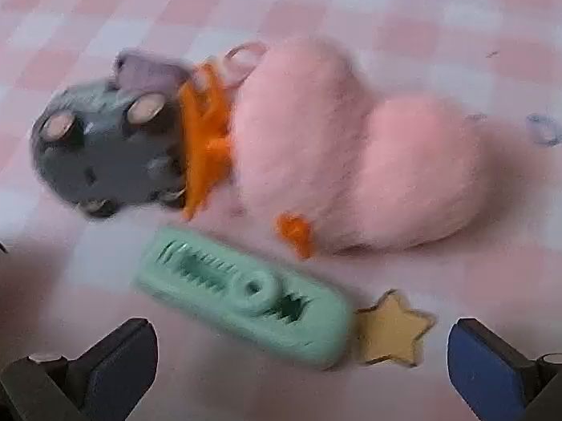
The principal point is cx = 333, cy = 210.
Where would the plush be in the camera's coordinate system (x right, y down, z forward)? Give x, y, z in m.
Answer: (0.012, -0.006, 0.168)
